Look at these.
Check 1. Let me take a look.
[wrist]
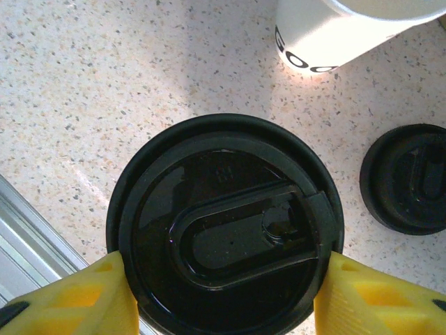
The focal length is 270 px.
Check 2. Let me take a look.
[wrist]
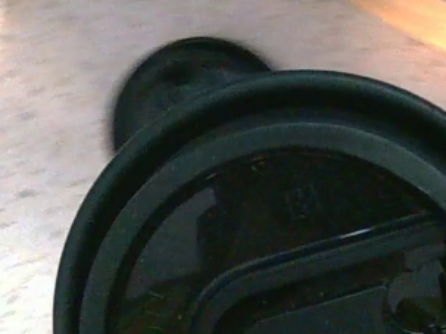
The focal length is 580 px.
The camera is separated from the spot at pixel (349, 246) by 3.3 inches.
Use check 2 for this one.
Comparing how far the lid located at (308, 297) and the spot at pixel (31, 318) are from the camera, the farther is the spot at pixel (31, 318).
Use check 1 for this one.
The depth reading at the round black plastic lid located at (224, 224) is 3.5 inches.
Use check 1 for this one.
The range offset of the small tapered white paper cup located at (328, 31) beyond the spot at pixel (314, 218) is 2.1 inches.
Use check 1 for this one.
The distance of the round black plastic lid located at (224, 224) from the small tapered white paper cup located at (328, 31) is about 4.4 inches.
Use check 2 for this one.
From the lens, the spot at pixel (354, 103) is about 3.7 inches away.
